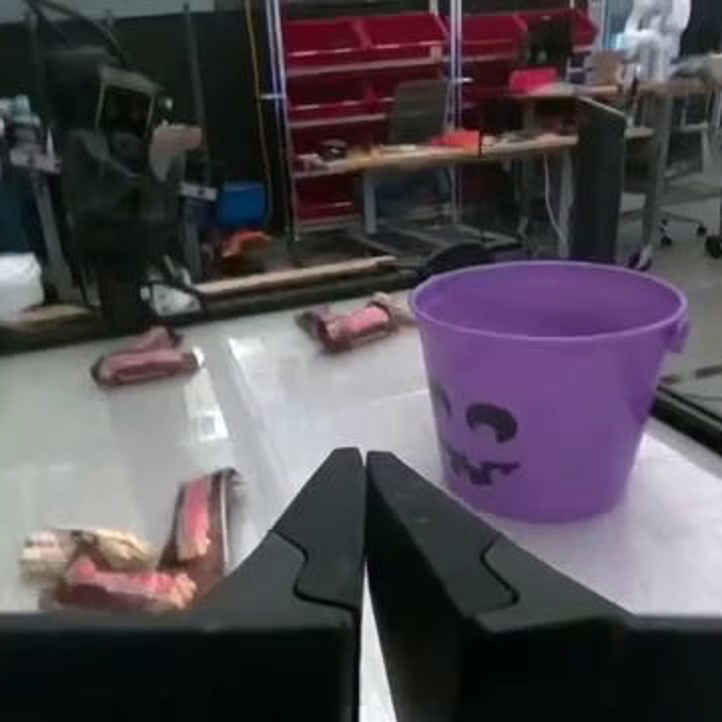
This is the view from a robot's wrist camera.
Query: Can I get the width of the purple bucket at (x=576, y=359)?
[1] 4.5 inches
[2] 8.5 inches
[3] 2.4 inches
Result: [1] 4.5 inches
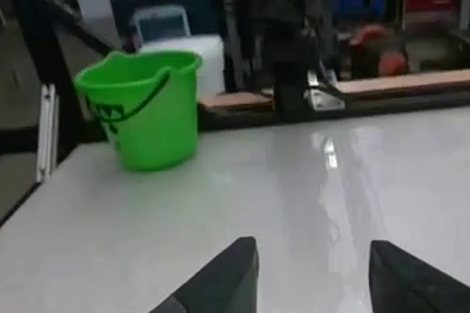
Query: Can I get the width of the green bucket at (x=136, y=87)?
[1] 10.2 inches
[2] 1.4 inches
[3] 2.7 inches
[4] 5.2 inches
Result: [4] 5.2 inches
